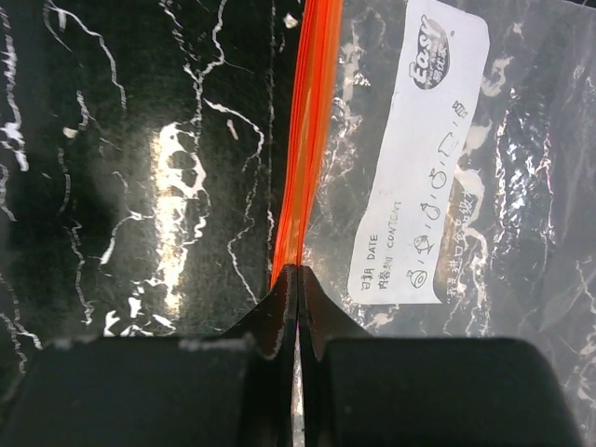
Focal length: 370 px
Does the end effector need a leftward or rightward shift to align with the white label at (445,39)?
right

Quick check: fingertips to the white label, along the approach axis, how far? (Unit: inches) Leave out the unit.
5.0

